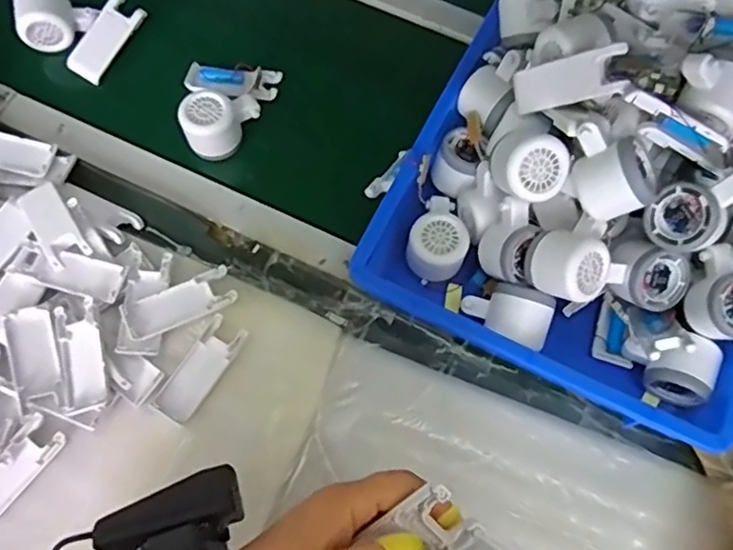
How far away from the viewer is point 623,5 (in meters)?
0.60

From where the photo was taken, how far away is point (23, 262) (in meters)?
0.59

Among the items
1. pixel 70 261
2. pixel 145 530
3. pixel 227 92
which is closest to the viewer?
pixel 145 530

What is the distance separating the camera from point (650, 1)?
564 millimetres

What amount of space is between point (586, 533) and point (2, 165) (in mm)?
681

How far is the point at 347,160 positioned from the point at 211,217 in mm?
254

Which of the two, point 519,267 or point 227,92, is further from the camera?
point 227,92

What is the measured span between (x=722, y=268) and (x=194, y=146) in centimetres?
52.8

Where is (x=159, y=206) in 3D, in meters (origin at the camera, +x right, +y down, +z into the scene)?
(-0.216, -0.071, 0.646)

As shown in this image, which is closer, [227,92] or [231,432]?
[231,432]

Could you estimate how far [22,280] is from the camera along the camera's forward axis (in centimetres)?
58.3

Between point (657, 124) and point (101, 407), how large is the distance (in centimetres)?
54.3

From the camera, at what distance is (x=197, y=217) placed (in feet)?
2.10

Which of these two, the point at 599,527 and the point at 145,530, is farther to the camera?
the point at 599,527

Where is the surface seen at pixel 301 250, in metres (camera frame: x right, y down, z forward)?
(-0.068, -0.025, 0.638)

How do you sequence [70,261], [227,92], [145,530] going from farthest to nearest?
1. [227,92]
2. [70,261]
3. [145,530]

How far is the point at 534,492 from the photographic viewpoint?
54.1cm

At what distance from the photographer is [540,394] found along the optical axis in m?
0.58

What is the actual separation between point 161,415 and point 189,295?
0.12 metres

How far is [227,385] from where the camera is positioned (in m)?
0.57

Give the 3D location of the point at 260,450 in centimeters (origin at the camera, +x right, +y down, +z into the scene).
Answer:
(-9.7, 16.1, 55.3)

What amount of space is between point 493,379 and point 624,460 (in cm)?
14.0

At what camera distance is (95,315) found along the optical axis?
0.58m
